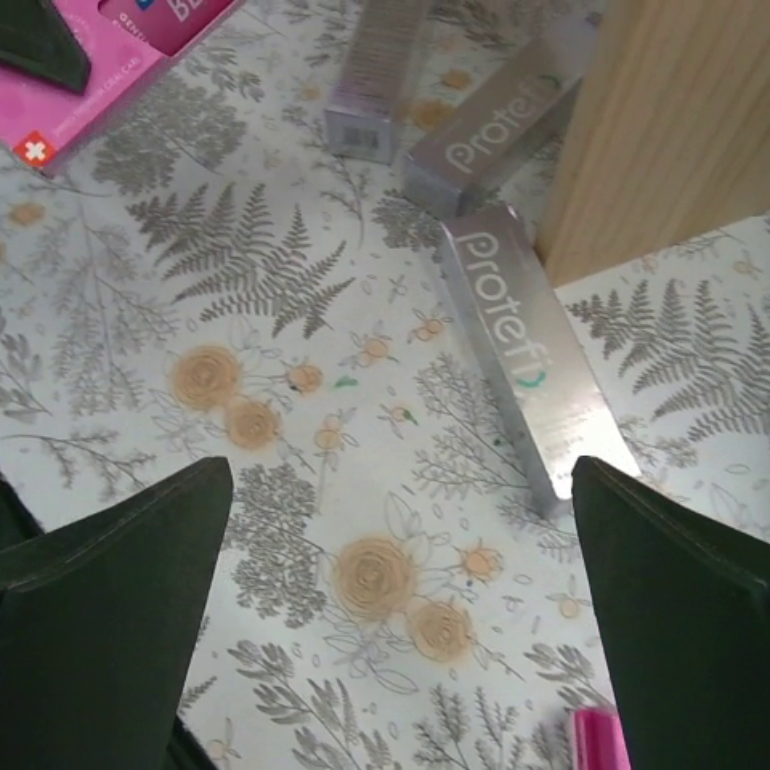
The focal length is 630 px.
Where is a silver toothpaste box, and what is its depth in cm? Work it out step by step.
Pixel: (555, 416)
Endpoints: (485, 376), (574, 335)
Size in the image = sqrt((574 - 485)^2 + (376 - 335)^2) = 98 px
Actual size: about 5.1 cm
Depth = focal length * actual size / size in the image = 630 * 5.1 / 98 = 32.8 cm
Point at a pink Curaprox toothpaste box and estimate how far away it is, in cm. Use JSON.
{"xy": [132, 39], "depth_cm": 22.1}
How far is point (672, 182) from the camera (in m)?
0.322
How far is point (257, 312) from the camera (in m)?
0.375
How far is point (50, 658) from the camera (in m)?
0.075
